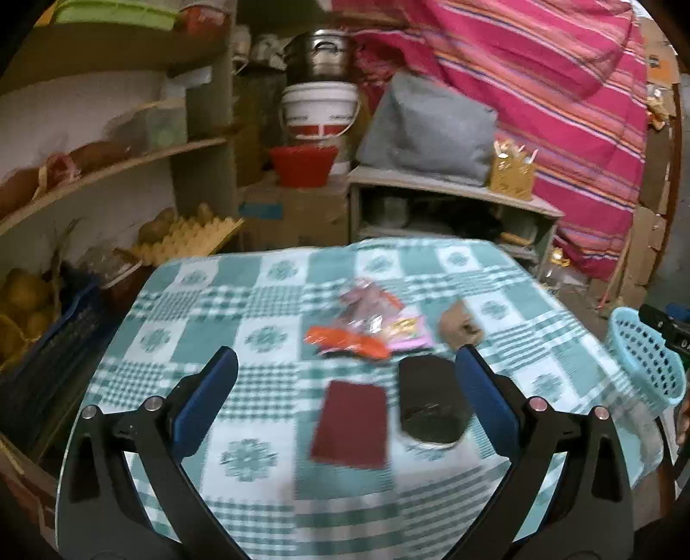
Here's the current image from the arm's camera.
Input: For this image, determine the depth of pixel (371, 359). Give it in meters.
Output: 0.276 meters
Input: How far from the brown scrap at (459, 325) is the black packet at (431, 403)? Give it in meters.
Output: 0.122 meters
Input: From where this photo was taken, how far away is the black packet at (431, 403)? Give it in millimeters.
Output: 172 millimeters
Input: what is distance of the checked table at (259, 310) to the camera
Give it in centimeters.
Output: 34.1 centimeters
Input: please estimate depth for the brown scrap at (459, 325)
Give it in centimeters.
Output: 27.0 centimeters
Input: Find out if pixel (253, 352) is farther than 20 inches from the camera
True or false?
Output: False
